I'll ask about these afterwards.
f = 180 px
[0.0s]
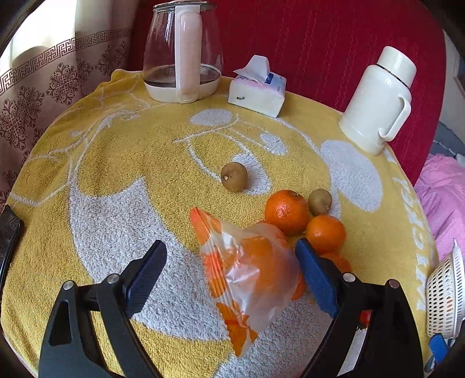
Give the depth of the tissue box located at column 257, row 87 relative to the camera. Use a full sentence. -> The camera sees the tissue box located at column 257, row 87 at a depth of 25.0 cm.
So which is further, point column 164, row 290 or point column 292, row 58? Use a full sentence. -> Out of point column 164, row 290 and point column 292, row 58, the one further from the camera is point column 292, row 58.
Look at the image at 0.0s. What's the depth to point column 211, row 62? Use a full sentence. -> Judging by eye, point column 211, row 62 is 25.2 cm from the camera.
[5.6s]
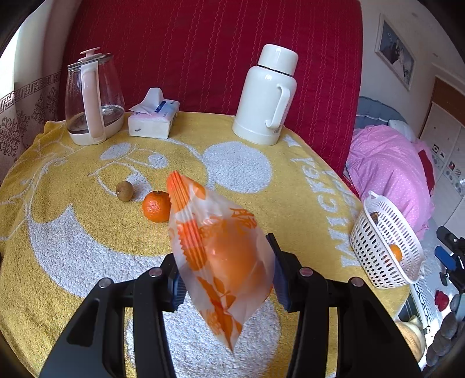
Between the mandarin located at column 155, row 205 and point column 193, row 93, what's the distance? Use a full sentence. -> The vector from the mandarin located at column 155, row 205 to point column 193, row 93 has a length of 66.1 cm.
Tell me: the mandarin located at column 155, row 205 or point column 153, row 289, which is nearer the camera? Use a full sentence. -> Of the mandarin located at column 155, row 205 and point column 153, row 289, the shallower in depth is point column 153, row 289.
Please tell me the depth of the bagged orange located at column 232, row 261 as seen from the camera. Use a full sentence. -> The bagged orange located at column 232, row 261 has a depth from the camera of 7.1 cm.
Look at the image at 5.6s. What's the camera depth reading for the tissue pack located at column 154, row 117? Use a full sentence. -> The estimated depth of the tissue pack located at column 154, row 117 from the camera is 31.2 cm.
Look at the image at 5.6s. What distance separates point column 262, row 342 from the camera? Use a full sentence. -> The estimated depth of point column 262, row 342 from the camera is 12.6 cm.
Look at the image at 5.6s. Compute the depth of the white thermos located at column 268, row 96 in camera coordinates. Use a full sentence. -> Judging by eye, the white thermos located at column 268, row 96 is 33.6 cm from the camera.
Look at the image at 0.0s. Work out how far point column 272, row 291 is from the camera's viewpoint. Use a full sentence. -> Judging by eye, point column 272, row 291 is 7.3 cm from the camera.
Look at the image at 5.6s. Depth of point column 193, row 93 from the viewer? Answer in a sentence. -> The distance from the camera to point column 193, row 93 comes out to 67.5 cm.
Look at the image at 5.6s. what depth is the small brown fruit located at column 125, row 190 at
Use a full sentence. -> Measured from the camera, the small brown fruit located at column 125, row 190 is 20.3 cm away.
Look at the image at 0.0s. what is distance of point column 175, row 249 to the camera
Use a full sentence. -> From the lens, point column 175, row 249 is about 13.0 cm away.
